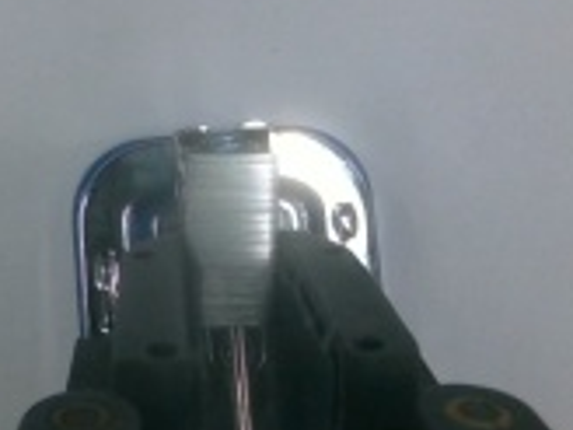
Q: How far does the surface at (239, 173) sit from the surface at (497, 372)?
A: distance from the surface at (497, 372) to the surface at (239, 173) is roughly 0.081 m
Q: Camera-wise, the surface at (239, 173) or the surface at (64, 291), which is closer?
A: Of the surface at (239, 173) and the surface at (64, 291), nearest the camera position is the surface at (239, 173).
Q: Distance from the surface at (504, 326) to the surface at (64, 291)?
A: As the crow flies, the surface at (64, 291) to the surface at (504, 326) is 0.086 m.
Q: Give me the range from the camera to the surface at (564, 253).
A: The image puts the surface at (564, 253) at a depth of 0.156 m.
